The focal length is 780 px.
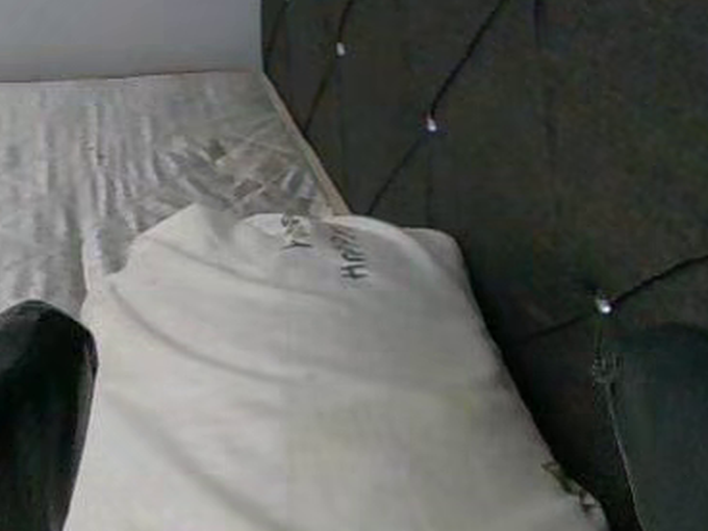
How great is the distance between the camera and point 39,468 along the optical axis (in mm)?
76

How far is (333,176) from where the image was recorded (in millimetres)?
998

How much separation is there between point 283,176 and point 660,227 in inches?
23.95

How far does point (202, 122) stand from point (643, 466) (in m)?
1.065

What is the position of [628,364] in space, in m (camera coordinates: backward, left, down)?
(-0.101, -0.035, 0.013)

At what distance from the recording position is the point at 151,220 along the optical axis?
888mm

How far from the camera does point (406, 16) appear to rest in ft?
2.425

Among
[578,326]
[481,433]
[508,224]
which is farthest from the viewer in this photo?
[508,224]

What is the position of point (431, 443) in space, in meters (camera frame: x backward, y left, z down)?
(-0.420, -0.042, 0.096)

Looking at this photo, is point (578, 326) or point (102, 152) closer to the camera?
point (578, 326)

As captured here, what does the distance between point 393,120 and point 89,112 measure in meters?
0.530

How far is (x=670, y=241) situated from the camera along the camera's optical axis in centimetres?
45.1

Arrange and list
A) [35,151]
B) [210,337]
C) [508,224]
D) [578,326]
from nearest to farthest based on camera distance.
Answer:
1. [210,337]
2. [578,326]
3. [508,224]
4. [35,151]

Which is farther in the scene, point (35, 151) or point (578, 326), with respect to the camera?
point (35, 151)

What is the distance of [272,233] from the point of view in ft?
2.044

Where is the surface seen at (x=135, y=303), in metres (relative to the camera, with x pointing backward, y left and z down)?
(-0.557, 0.159, 0.028)

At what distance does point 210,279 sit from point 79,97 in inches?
28.56

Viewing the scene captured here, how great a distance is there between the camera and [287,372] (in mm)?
457

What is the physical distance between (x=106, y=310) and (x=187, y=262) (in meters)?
0.070

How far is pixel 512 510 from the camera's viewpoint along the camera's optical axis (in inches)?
15.57

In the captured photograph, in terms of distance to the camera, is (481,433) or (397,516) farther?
(481,433)

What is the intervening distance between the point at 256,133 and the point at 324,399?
0.710 metres

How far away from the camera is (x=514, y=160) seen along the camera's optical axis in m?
0.596
